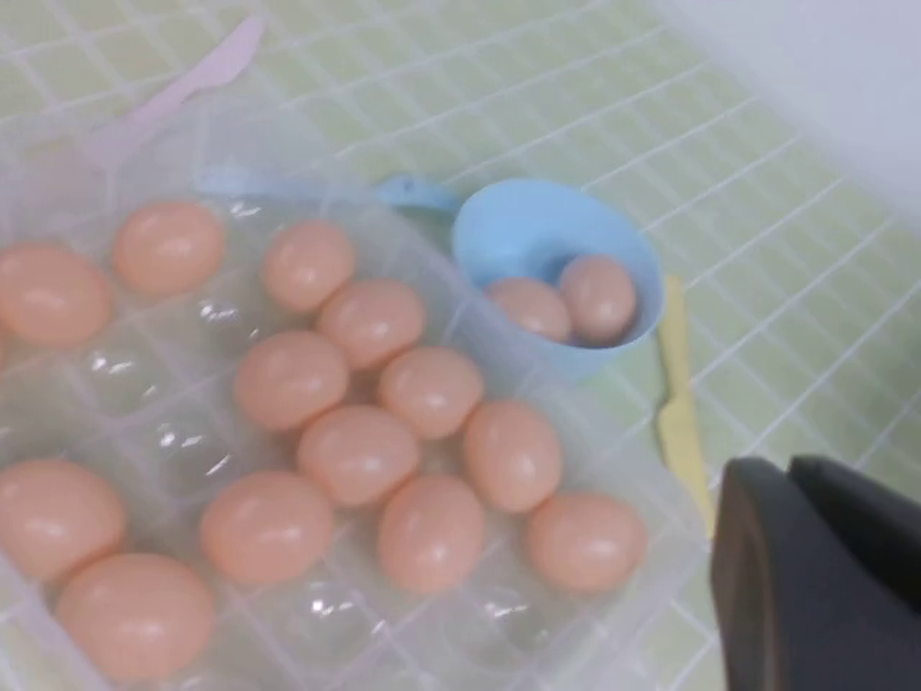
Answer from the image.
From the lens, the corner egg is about 0.380 m away.
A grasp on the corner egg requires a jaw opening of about 0.053 m.
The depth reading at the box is 0.390 m.
